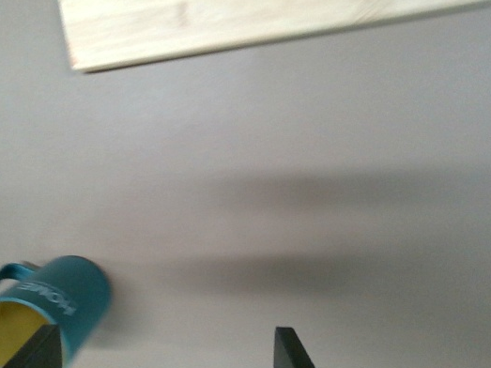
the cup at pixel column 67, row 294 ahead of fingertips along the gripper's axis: 13 centimetres.
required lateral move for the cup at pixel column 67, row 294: Left.
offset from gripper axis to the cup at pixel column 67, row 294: 9 centimetres left, 3 centimetres down.
